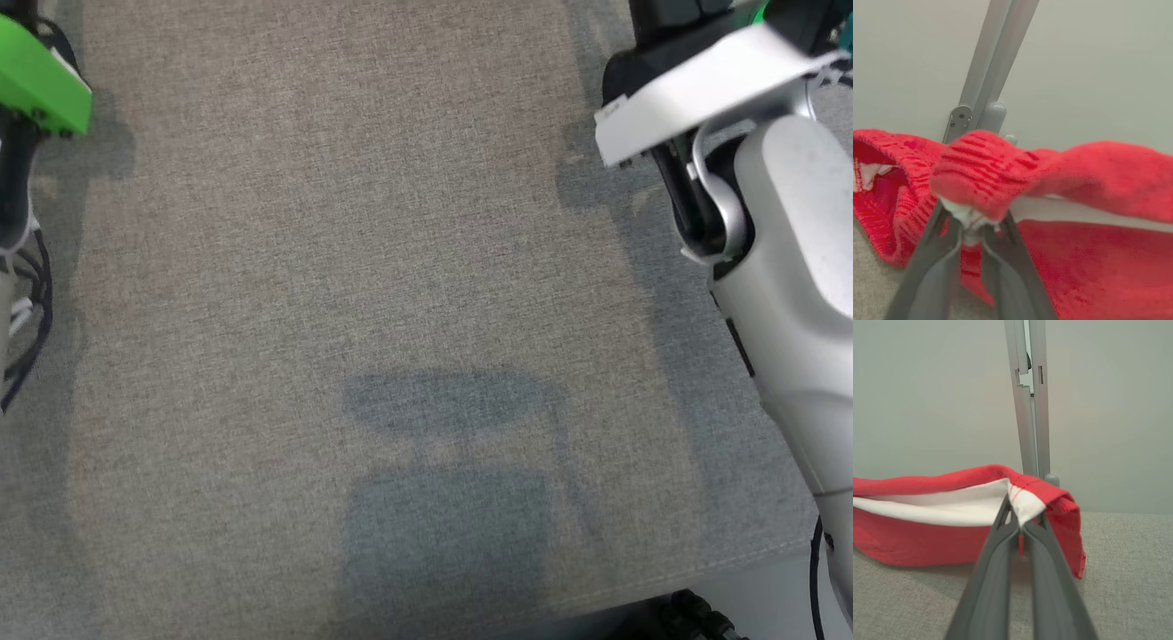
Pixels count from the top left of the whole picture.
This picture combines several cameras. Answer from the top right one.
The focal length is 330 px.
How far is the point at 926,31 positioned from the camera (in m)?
0.425

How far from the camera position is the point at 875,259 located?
5.47 inches

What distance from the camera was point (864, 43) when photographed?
0.401 meters

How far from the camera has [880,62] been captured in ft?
1.398

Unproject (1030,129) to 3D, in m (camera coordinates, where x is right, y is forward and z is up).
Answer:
(0.032, 0.633, 0.057)

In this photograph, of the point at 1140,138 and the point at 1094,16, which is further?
the point at 1140,138

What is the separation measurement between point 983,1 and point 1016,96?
6.84 inches

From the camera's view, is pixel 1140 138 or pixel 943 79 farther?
pixel 1140 138

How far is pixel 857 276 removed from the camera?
0.423 ft

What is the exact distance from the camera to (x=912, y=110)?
1.628 feet

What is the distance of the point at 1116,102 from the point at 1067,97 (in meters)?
0.112

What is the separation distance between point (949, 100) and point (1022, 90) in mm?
126

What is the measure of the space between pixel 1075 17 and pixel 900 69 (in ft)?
0.862

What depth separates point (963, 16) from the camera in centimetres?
43.2

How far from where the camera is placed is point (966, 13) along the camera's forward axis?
43.1 cm

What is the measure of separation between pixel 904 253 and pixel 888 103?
0.385 m

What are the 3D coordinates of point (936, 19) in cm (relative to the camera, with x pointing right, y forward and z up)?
(-9.8, 42.1, 18.0)

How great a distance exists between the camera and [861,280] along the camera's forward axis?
12.8 centimetres

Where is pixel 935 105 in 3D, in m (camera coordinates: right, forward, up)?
(-0.121, 0.508, 0.086)

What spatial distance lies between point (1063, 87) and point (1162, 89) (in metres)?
0.219
